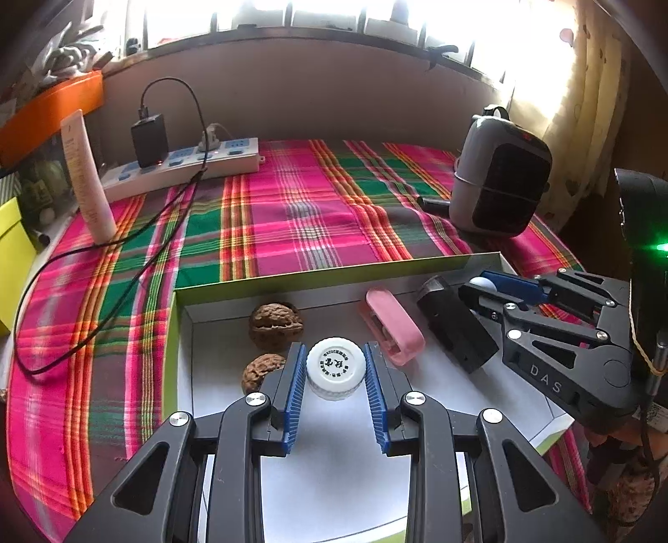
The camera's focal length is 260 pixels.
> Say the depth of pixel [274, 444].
6.4 cm.
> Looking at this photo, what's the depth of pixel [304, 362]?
11.1 cm.
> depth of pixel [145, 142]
22.9 cm.
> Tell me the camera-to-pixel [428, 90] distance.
41.5 cm.
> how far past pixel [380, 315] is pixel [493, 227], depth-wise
9.4 cm.
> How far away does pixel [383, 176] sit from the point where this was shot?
32.4 cm.
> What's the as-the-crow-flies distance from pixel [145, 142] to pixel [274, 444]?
36.3 cm.
